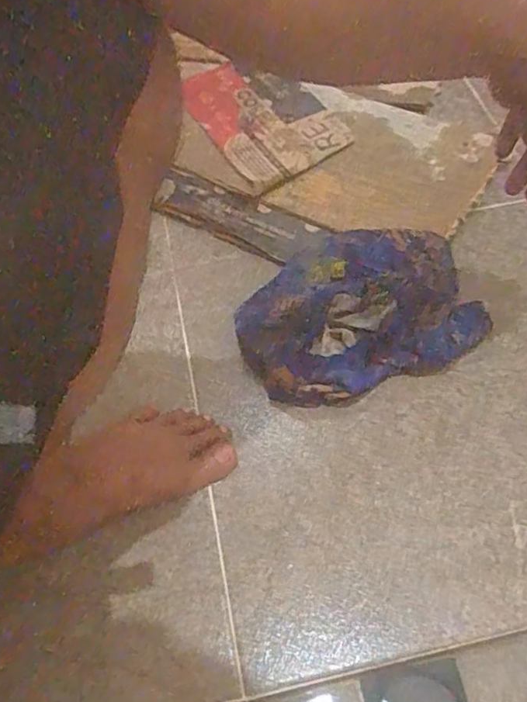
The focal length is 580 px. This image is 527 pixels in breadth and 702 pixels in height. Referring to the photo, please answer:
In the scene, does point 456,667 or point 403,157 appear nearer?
point 456,667

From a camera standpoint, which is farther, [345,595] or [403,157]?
[403,157]

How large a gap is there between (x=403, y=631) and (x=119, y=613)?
260 millimetres

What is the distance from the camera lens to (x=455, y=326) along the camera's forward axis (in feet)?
2.05

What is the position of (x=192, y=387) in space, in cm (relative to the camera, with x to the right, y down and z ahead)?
(-7.9, 4.4, 65.7)

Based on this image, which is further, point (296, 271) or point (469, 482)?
point (296, 271)

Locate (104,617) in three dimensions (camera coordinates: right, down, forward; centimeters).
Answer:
(-14.6, 24.6, 51.6)

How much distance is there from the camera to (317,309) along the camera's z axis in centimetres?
64.5

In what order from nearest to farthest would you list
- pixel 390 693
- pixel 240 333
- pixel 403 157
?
pixel 390 693 → pixel 240 333 → pixel 403 157

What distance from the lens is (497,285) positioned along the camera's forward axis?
2.326ft

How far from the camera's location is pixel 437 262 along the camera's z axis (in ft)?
2.27

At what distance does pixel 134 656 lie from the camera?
0.49 m

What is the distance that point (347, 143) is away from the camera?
33.28 inches

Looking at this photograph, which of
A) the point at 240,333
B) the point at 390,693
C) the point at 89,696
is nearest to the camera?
the point at 89,696

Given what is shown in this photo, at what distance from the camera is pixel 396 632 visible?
48.8cm

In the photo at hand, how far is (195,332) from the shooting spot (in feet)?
2.30

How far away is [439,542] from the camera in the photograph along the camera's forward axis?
529 millimetres

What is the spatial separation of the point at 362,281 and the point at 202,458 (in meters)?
0.27

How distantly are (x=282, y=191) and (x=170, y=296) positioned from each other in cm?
21.1

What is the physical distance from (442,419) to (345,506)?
146mm

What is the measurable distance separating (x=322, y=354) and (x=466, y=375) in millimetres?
165

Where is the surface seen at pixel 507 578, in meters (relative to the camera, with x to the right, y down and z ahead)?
(0.226, 0.210, 0.505)

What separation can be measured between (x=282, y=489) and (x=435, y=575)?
167 millimetres
